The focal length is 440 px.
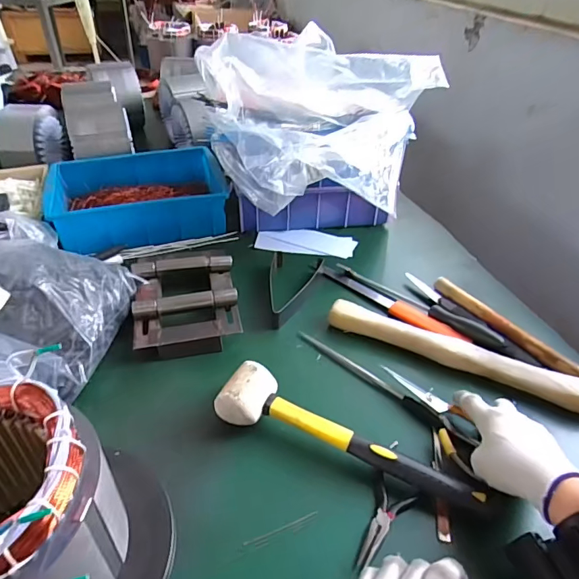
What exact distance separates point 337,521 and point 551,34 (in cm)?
108.1

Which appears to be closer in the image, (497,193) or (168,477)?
(168,477)

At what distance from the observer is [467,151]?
4.196ft

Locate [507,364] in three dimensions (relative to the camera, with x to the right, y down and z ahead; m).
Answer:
(0.264, 0.091, 0.533)

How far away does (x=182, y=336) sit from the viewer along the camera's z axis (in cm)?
55.1

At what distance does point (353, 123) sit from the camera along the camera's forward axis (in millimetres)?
653

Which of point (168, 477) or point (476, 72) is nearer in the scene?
point (168, 477)

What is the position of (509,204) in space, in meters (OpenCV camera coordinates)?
(0.597, -0.231, 1.189)

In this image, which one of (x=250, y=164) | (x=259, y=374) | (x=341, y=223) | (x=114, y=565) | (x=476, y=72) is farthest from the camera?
(x=476, y=72)

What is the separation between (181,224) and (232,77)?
270mm

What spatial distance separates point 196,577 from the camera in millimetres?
367

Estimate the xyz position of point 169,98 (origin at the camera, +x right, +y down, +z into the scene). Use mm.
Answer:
(-277, -440, 1014)

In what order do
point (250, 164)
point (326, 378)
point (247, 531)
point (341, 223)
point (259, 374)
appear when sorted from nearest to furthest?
point (247, 531) < point (259, 374) < point (326, 378) < point (250, 164) < point (341, 223)

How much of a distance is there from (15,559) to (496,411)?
39.5 cm

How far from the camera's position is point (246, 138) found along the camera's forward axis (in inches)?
24.35

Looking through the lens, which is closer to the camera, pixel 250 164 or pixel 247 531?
pixel 247 531

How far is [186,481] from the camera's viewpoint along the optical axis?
0.434 metres

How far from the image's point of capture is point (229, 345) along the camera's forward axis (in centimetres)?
58.0

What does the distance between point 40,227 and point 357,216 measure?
51.9 centimetres

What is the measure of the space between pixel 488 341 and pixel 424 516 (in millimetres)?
255

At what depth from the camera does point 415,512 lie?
1.370ft

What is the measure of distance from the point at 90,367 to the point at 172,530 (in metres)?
0.216

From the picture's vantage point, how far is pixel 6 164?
0.867 meters
